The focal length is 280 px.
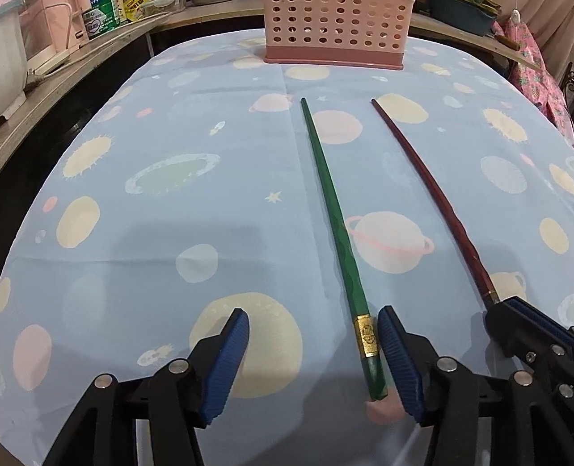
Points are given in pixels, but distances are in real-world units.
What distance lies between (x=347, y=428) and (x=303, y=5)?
380 millimetres

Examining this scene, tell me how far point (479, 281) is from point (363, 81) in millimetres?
239

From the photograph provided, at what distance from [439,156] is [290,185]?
0.123 m

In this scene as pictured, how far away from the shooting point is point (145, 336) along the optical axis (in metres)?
0.120

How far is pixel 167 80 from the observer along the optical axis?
11.83 inches

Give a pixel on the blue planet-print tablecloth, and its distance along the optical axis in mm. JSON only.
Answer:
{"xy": [154, 226], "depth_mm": 159}

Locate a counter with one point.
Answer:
(95,50)

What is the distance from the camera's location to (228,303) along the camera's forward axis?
0.426 ft

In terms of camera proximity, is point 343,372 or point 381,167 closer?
point 343,372

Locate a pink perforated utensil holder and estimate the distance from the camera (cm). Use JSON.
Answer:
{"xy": [334, 17], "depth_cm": 24.8}

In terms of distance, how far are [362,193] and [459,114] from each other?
0.177 meters

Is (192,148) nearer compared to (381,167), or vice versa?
(381,167)

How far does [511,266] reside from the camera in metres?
0.129

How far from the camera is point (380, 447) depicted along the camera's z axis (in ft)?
0.281

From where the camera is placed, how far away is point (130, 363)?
11.1cm

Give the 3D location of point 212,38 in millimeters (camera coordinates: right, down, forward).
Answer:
(-155, -379, 424)

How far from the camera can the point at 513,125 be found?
0.225 metres

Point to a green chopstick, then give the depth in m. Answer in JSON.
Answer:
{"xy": [334, 226], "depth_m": 0.151}

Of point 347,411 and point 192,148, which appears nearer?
point 347,411

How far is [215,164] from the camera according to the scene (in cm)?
18.8

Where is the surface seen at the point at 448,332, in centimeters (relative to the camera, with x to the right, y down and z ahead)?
(7.9, 5.0, 11.2)
